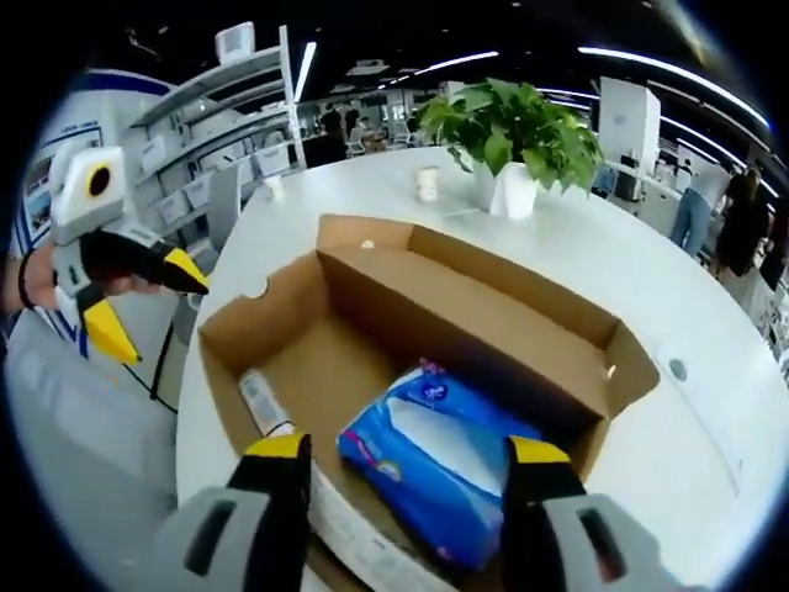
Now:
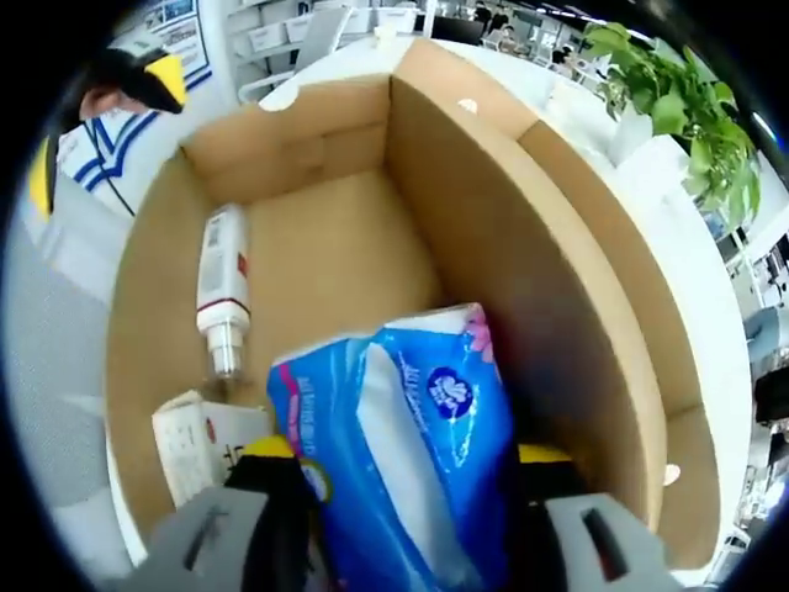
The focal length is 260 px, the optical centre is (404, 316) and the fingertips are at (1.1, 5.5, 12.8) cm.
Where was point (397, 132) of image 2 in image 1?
[335, 283]
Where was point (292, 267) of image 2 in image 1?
[312, 391]
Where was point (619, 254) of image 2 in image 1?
[506, 283]
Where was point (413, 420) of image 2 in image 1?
[429, 409]
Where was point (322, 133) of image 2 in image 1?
[291, 300]
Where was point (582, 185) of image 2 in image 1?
[461, 254]
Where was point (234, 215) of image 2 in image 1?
[258, 373]
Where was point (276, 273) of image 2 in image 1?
[303, 399]
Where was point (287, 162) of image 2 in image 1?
[274, 326]
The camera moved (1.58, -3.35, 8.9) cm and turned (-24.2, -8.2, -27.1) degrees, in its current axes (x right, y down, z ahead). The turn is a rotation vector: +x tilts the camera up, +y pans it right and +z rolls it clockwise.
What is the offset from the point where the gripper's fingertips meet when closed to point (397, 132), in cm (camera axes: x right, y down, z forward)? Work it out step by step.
Match in image 1: (335, 283)
Lens distortion: large, but it mostly cancels out here
Corrected for the turn = (335, 283) rotated by (24.2, 8.2, 27.1) degrees = (418, 138)
Shift in x = 418 - 397 = 21 px
Pixels from centre = 418 - 404 = 14 px
Depth = (focal length * move right - pixels from centre * move ahead) / shift = (260 * 1.58 - 14 * 8.9) / 21 = (410.8 - 124.6) / 21 = 286.2 / 21 = 13.6 cm
Right of the camera ≈ -0.5 cm
Down from the camera ≈ -11.8 cm
From the fingertips = (right, down, depth) - fingertips = (-0.5, -11.8, 13.6) - (1.1, 5.5, 12.8) = (-1.6, -17.3, 0.8) cm
Is that point where the fingertips would close? no
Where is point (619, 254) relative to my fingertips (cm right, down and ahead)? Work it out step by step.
Match in image 1: (506, 283)
Lens distortion: too large to triangulate
Estimated depth ≈ 14.9 cm
Right of the camera ≈ 17.0 cm
Down from the camera ≈ -4.9 cm
From the fingertips = (right, down, depth) - fingertips = (17.0, -4.9, 14.9) - (1.1, 5.5, 12.8) = (15.9, -10.4, 2.1) cm
Is that point where the fingertips would close? no
